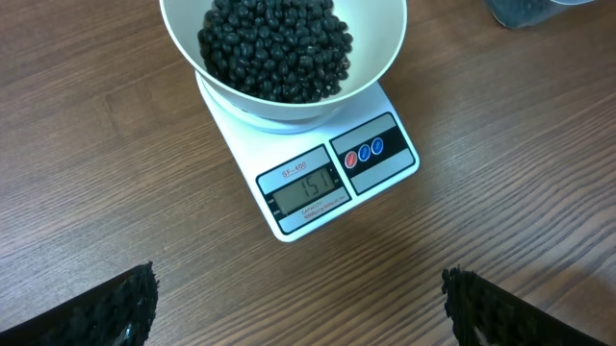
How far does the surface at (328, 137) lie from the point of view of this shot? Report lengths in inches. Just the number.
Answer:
10.9
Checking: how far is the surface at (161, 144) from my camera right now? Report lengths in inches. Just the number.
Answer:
10.9
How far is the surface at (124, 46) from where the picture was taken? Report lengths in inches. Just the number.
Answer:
11.5
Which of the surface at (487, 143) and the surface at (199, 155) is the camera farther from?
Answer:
surface at (487, 143)
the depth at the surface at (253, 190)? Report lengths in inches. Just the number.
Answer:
10.2
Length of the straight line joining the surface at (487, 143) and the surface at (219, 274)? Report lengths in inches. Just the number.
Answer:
11.6
